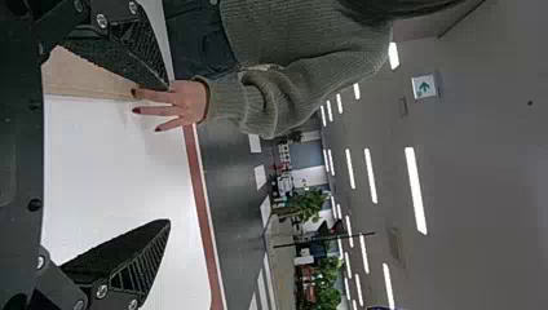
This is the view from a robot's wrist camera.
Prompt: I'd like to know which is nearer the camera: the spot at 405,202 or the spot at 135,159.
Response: the spot at 135,159

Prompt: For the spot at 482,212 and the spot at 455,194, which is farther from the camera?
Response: the spot at 455,194

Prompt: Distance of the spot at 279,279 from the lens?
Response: 24.0 feet

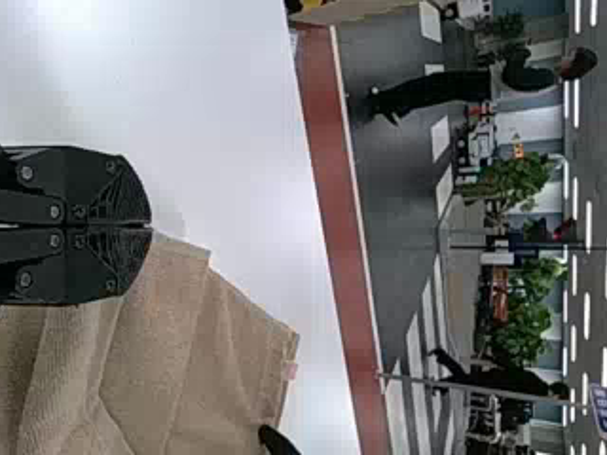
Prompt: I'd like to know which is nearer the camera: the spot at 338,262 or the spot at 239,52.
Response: the spot at 239,52

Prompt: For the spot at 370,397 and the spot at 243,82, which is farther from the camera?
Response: the spot at 370,397

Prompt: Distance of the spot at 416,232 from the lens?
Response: 17.0 feet

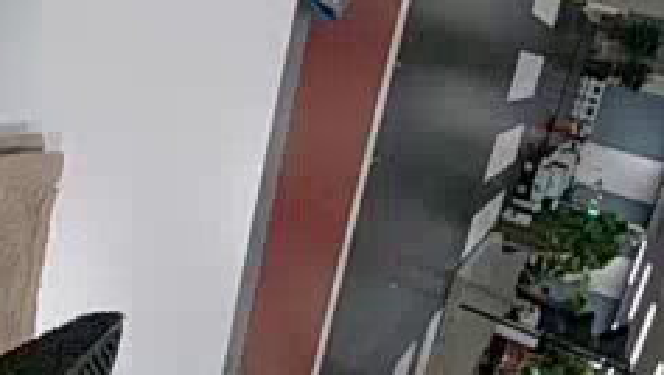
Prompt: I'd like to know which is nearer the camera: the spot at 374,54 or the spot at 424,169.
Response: the spot at 374,54

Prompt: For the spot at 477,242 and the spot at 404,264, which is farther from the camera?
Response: the spot at 477,242

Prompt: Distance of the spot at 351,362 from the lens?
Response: 13.4 feet

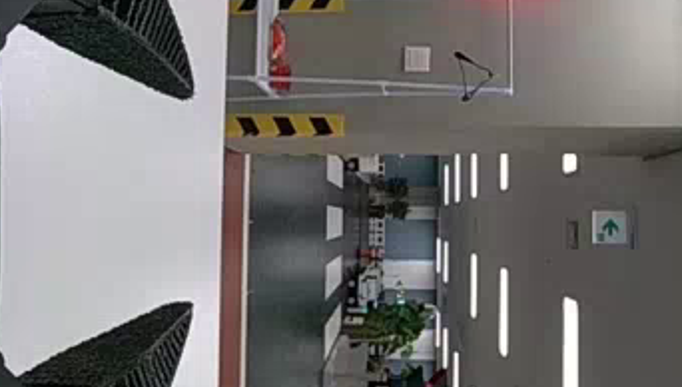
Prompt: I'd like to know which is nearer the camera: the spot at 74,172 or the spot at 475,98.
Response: the spot at 74,172

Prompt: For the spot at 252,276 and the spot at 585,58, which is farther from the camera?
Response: the spot at 252,276

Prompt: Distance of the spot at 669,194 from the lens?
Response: 8.1 feet

